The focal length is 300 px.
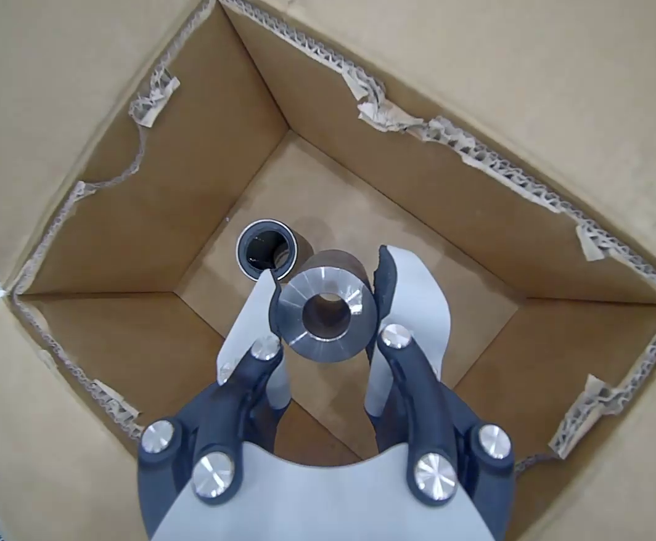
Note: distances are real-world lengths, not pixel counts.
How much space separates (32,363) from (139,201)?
12.0cm

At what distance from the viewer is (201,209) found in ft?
0.902

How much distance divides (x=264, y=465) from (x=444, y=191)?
0.180 m

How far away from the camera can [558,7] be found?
105 millimetres

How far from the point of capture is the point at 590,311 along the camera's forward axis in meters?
0.166

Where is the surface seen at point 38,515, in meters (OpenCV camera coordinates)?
(-0.176, 0.149, 0.158)

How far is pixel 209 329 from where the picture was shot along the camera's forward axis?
11.85 inches

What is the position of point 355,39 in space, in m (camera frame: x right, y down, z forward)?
(0.012, -0.111, 0.136)

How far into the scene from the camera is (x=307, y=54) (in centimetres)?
15.1

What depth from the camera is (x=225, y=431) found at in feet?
0.221

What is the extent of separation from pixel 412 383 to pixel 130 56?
0.704 ft

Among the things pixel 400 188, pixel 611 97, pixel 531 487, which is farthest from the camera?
pixel 400 188

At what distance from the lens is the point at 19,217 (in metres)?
0.164

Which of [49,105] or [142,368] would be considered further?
[142,368]

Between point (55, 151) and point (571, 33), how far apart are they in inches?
10.26

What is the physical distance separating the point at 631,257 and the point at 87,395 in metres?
0.285

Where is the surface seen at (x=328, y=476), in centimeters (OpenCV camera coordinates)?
(0.0, 4.2, 5.8)

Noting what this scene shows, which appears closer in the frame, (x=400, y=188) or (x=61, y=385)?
(x=61, y=385)

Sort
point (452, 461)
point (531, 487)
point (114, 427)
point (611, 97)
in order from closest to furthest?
point (452, 461), point (611, 97), point (531, 487), point (114, 427)

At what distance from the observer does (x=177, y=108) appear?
189mm

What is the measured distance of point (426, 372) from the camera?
77 millimetres

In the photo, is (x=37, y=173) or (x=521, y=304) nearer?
(x=37, y=173)

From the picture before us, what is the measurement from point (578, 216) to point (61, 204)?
0.275 m
